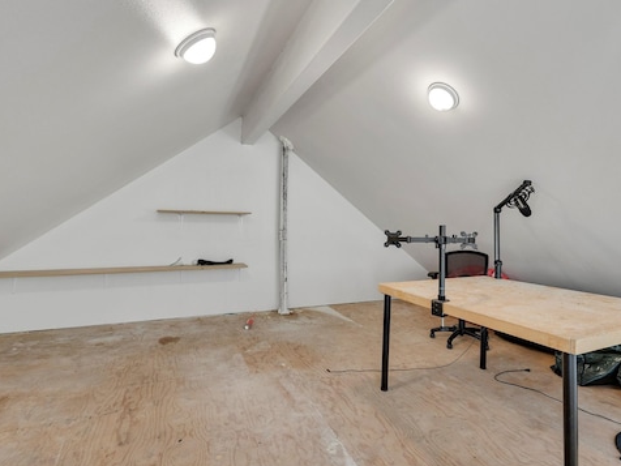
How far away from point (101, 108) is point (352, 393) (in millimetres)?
2316

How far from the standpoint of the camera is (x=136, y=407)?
2155 millimetres

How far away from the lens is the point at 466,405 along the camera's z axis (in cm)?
205

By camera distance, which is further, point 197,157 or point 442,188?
point 197,157

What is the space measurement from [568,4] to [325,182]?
11.8 feet

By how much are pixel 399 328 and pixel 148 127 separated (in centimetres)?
306

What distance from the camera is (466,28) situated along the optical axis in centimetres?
167

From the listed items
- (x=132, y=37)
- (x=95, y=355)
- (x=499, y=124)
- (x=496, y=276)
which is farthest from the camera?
(x=95, y=355)

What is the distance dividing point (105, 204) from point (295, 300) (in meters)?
2.49

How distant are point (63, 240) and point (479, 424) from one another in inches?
166

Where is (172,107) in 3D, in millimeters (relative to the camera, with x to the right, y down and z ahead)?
(-1067, -992, 2812)

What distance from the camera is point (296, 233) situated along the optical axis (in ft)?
15.4

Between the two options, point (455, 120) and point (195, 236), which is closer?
point (455, 120)

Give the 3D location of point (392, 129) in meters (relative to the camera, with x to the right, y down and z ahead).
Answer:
(0.70, -0.87, 2.83)

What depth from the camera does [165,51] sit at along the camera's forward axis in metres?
1.87

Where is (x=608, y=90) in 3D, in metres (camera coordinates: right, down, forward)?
(1.40, -0.66, 1.47)

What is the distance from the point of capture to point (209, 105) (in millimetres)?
3252

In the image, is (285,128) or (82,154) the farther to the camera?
(285,128)

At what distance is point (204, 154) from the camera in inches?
170

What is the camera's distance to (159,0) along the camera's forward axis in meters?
1.45

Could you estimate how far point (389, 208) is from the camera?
4115mm

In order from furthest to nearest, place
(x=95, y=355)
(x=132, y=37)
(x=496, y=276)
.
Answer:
(x=95, y=355) → (x=496, y=276) → (x=132, y=37)

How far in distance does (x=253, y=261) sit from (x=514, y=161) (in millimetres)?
3261
